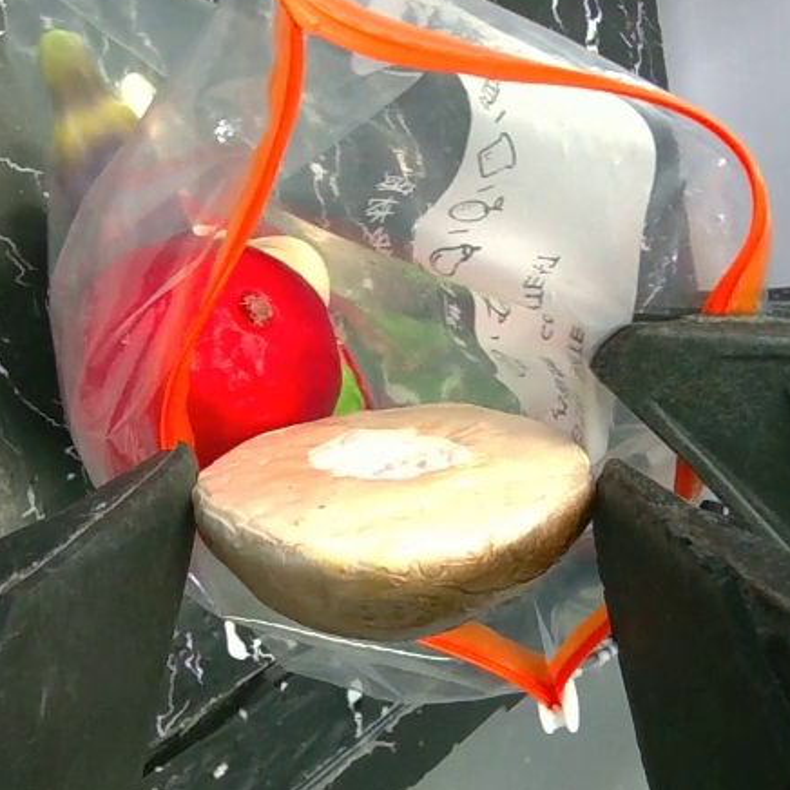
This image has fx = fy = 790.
**the tan mushroom cap at pixel 386,513 vs the bag at pixel 520,200, which is further away
Answer in JSON.**
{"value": "bag"}

**How long is the tan mushroom cap at pixel 386,513? (in centimetres) Answer in JSON.**
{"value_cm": 6.3}

